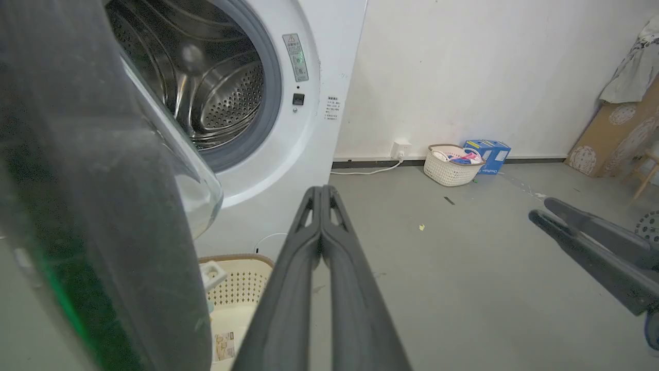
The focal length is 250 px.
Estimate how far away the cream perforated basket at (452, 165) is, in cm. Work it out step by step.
True span ≈ 29.3 cm
Edge pixels: (425, 160), (478, 171)
Span in pixels = √((478 − 425)² + (171 − 160)²) = 54 px
Depth = focal length × true span ÷ span in pixels = 250 × 29.3 ÷ 54 = 135.6 cm
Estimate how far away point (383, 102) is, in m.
1.191
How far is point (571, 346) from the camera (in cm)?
65.6
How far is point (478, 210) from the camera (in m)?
1.191
